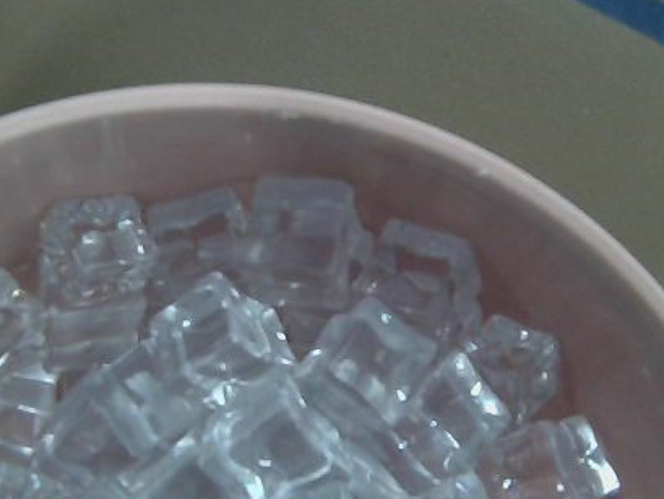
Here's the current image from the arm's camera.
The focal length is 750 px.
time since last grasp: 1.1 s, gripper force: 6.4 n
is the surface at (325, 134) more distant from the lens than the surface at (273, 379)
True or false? False
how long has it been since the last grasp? it's been 1.1 s since the last grasp.
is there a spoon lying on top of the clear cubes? no, there's no spoon on the cubes.
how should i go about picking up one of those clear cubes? grip one near the top of the pile gently by two opposite sides, since it could be slippery.
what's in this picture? a pinkish round container filled with clear, ice-like cubes, sitting on a plain greyish-brown surface.
